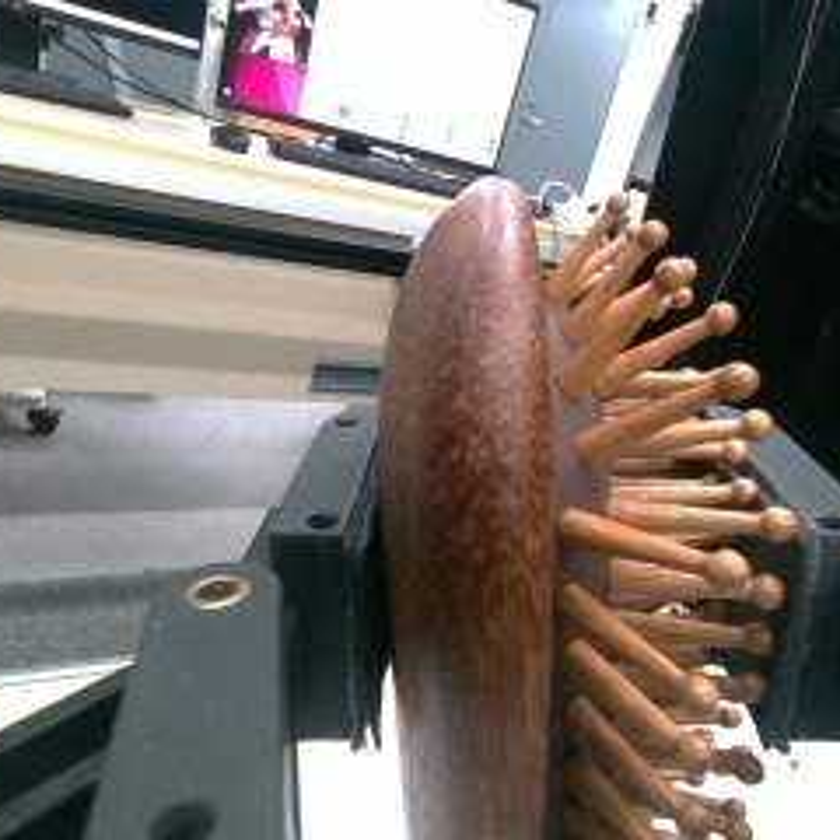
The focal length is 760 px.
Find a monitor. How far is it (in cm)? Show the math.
Location: (390, 75)
Endpoints: (226, 44), (516, 89)
Apparent size = sqrt((516 - 226)^2 + (89 - 44)^2) = 293 px
True size ≈ 60.6 cm
Depth = focal length * true size / apparent size = 760 * 60.6 / 293 = 157.2 cm
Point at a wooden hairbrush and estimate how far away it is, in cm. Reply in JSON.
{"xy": [540, 631], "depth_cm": 6.9}
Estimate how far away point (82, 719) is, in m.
0.065
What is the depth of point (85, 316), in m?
1.207
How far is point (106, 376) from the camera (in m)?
1.275
